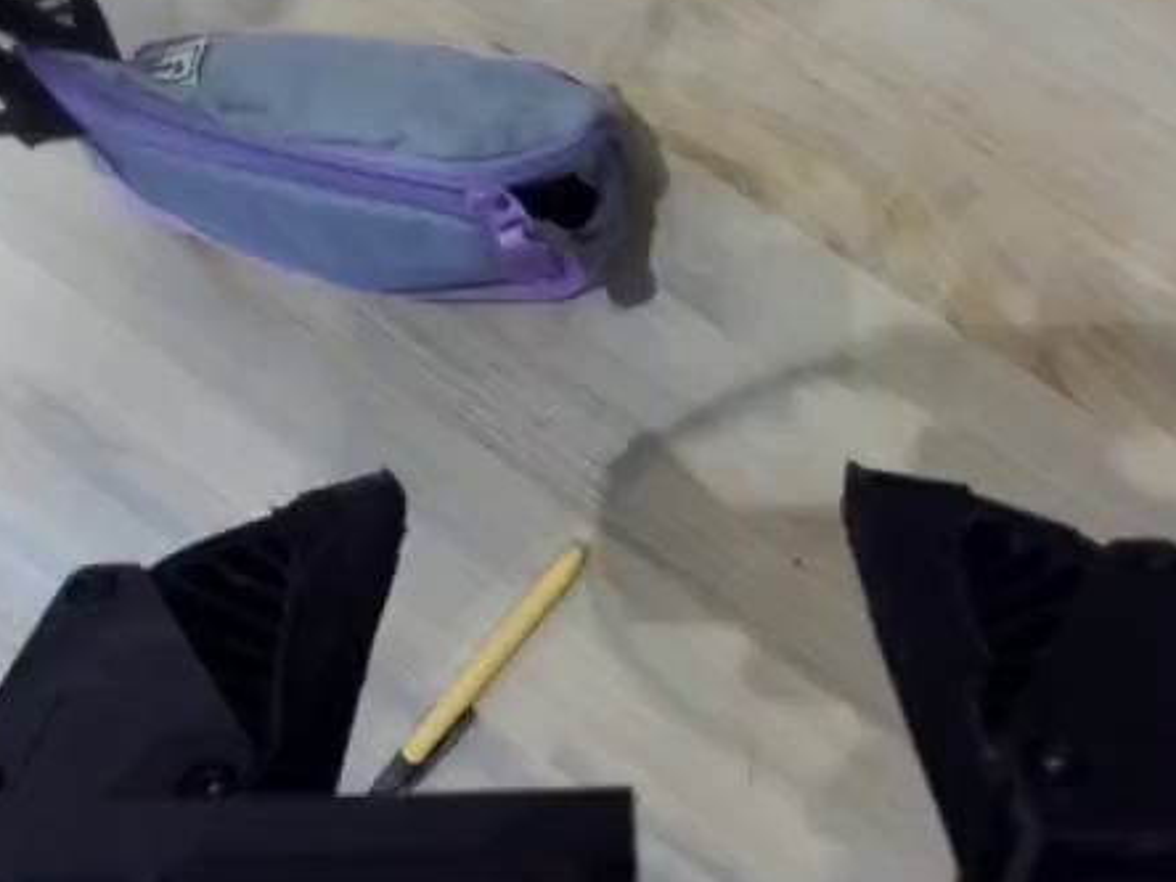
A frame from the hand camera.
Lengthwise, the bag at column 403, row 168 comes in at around 17.8 centimeters.
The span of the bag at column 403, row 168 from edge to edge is 8.0 centimeters.
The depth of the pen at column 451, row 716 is 38.9 centimeters.
